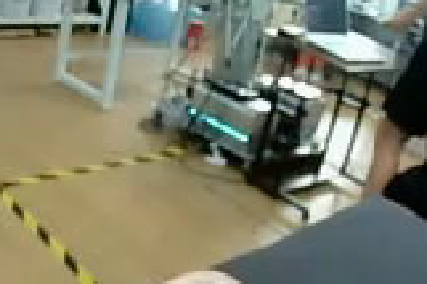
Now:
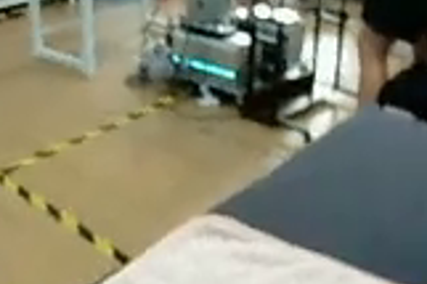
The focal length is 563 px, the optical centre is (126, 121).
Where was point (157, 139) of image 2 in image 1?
[159, 186]
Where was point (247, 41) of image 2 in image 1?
[267, 108]
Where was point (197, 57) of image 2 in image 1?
[214, 114]
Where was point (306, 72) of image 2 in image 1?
[316, 151]
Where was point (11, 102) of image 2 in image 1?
[24, 117]
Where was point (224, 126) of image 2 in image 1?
[227, 187]
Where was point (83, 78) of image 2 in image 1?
[99, 111]
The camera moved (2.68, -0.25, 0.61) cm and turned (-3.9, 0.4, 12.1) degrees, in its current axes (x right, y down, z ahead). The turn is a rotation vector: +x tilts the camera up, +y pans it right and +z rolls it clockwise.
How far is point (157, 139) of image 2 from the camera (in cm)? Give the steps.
In image 1: (159, 186)
Lens distortion: small
Without the rotation = (159, 186) rotated by (3.9, -0.4, -12.1) degrees = (164, 140)
Disparity in x = 164 - 157 = 7 px, too small to triangulate
Depth: about 230.5 cm
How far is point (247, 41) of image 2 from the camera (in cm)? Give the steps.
In image 1: (267, 108)
Lens distortion: small
Without the rotation = (267, 108) rotated by (3.9, -0.4, -12.1) degrees = (254, 41)
Disparity in x = 254 - 247 = 7 px, too small to triangulate
Depth: about 248.7 cm
